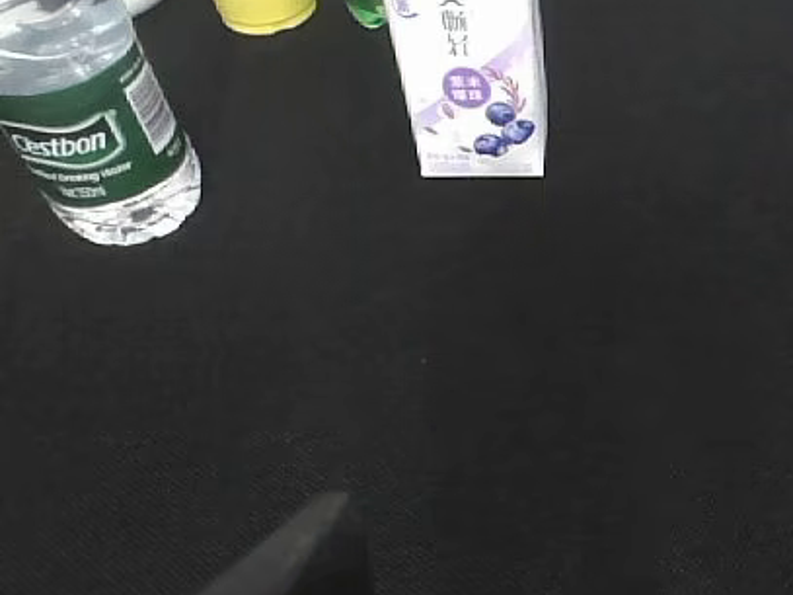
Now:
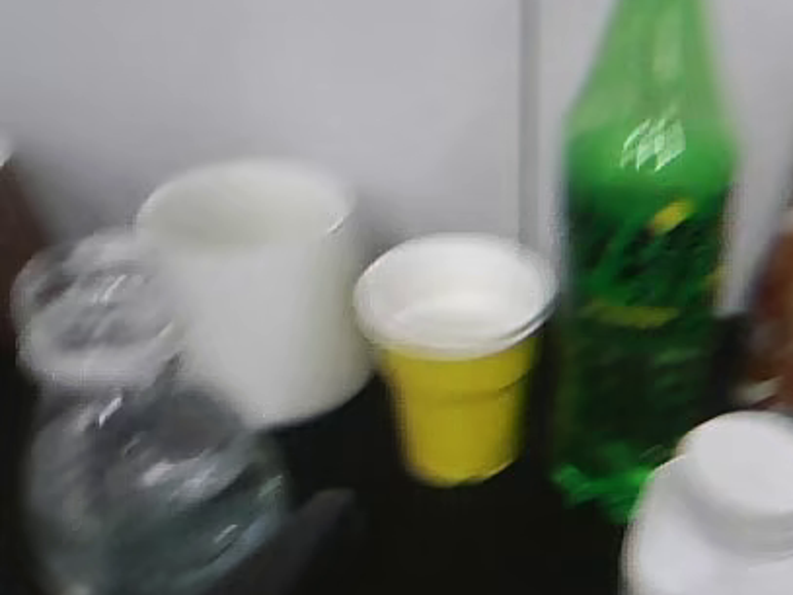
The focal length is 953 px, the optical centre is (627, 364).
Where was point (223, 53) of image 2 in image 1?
out of view
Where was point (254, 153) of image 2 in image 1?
out of view
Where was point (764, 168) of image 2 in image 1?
out of view
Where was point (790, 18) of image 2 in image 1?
out of view
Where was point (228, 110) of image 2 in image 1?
out of view
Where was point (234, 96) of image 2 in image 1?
out of view
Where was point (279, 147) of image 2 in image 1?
out of view
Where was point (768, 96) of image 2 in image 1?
out of view
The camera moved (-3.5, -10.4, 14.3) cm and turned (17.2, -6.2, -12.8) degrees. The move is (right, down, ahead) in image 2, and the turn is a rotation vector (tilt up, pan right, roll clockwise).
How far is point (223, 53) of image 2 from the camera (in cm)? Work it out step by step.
Match in image 1: out of view, so can't triangulate
Depth: about 50.6 cm
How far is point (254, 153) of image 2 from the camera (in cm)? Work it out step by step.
Match in image 1: out of view, so can't triangulate
Depth: about 54.2 cm
